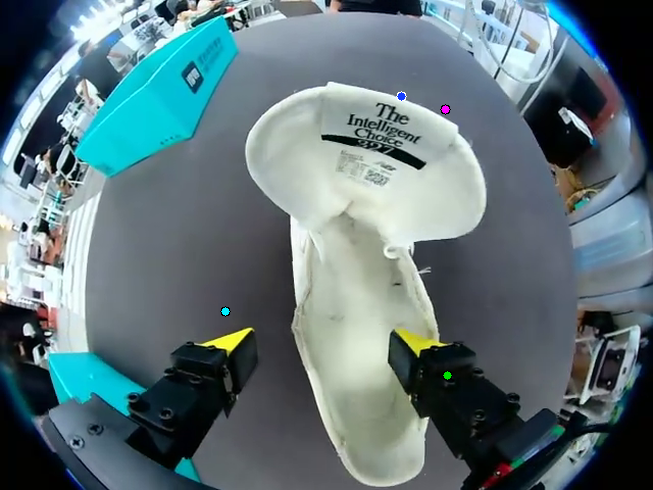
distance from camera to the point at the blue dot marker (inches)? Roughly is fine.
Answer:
Its depth is about 10 in.
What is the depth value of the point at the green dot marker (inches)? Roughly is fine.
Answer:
About 2 in from the camera.
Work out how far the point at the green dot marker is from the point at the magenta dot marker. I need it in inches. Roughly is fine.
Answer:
I get 14 in.
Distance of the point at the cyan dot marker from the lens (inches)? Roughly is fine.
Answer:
It's roughly 8 in from the lens.
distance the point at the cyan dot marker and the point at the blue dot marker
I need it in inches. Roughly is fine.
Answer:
~15 in
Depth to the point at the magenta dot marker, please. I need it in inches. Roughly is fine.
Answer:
Somewhere near 10 in.
